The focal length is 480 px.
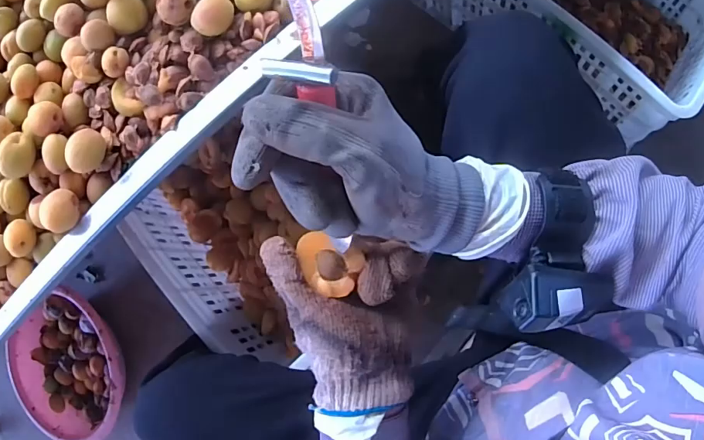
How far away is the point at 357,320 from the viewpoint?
11.56 inches

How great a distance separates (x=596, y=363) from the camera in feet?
0.998

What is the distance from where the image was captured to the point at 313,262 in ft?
0.987

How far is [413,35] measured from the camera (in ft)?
2.757

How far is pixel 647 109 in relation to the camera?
0.554m

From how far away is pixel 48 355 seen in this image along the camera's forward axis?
2.832ft

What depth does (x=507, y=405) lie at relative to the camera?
32.3 centimetres

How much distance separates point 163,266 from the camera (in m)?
0.616

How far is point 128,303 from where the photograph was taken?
0.936 meters
